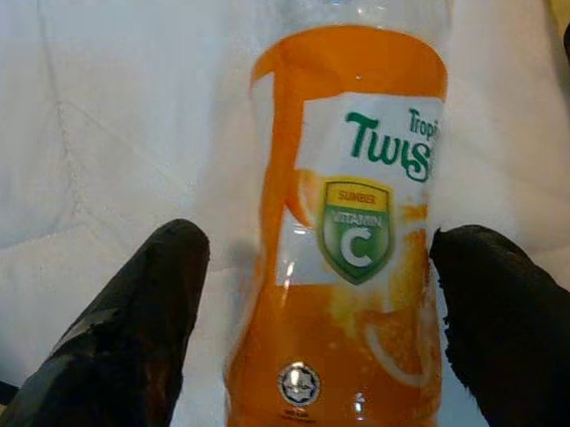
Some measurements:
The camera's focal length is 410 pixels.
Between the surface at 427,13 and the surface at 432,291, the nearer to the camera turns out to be the surface at 432,291.
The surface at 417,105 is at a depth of 9.3 centimetres.
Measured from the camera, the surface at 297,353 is 8.2 centimetres away.
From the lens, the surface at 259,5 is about 12.9 centimetres away.
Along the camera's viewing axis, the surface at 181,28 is 13.7 centimetres out.
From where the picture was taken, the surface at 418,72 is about 9.3 centimetres away.
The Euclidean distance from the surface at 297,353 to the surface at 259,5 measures 10.6 centimetres.
